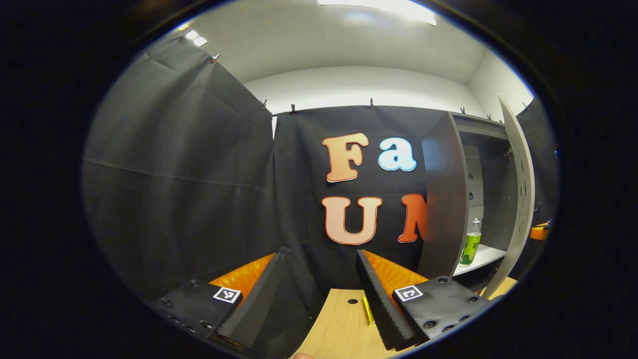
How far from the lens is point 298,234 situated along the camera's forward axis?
95.9 centimetres

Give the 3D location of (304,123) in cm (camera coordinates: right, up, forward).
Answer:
(-10.4, 48.3, 110.2)

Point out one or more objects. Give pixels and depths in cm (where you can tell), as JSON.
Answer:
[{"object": "green bottle", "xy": [469, 244]}, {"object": "white shelf", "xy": [485, 256]}, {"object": "wooden table", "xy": [343, 324]}, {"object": "grey cabinet", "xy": [440, 199], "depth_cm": 52.1}]

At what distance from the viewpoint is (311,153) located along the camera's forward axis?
40.64 inches

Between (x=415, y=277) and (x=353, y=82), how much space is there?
2106 mm

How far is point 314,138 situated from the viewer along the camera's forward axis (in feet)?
3.45

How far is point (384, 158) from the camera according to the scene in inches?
36.32

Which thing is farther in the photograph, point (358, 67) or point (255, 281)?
point (358, 67)

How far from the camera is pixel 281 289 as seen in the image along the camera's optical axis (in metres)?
0.74

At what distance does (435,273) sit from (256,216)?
3.041 ft

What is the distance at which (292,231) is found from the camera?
942 millimetres

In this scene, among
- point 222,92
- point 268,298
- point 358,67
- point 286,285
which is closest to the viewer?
point 268,298

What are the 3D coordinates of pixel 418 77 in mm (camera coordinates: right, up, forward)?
(1362, 1617, 1392)

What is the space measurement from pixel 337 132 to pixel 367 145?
22.7cm

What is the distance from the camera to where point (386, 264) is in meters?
0.11

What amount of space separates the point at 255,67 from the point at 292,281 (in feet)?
9.72

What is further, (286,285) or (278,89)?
(278,89)

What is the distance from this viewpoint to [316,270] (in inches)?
36.37
